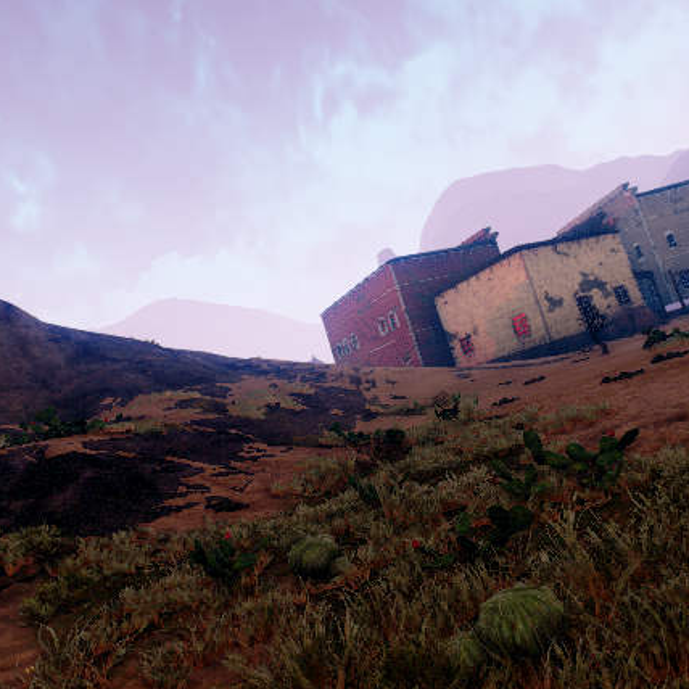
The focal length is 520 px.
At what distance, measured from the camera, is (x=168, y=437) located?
9.20 meters

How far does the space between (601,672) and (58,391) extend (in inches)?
727

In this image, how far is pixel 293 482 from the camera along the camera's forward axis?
705cm

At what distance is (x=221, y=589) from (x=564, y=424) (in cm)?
441

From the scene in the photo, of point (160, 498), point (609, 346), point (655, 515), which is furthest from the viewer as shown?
point (609, 346)

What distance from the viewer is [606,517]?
296cm

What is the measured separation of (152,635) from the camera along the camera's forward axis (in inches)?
126

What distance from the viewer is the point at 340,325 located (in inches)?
2073

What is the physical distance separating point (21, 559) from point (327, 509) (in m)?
2.63

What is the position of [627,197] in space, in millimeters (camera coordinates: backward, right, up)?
(-46402, 26447, 13734)

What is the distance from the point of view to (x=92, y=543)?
4.78 m

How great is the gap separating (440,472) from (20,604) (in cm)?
400

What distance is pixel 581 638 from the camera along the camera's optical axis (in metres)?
1.61

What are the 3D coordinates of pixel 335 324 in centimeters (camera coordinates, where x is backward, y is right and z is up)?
(-5358, -77, 210)

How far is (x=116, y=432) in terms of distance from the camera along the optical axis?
339 inches

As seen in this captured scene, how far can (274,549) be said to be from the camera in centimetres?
433

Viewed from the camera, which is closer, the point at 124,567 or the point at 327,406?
the point at 124,567

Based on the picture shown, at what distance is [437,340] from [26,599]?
1560 inches

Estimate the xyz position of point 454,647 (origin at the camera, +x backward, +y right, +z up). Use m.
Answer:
(-1.89, 0.41, -1.11)

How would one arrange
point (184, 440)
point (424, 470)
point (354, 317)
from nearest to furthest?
1. point (424, 470)
2. point (184, 440)
3. point (354, 317)

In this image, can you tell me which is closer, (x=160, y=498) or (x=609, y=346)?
(x=160, y=498)

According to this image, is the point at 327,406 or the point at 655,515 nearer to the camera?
the point at 655,515

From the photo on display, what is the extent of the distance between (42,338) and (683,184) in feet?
172
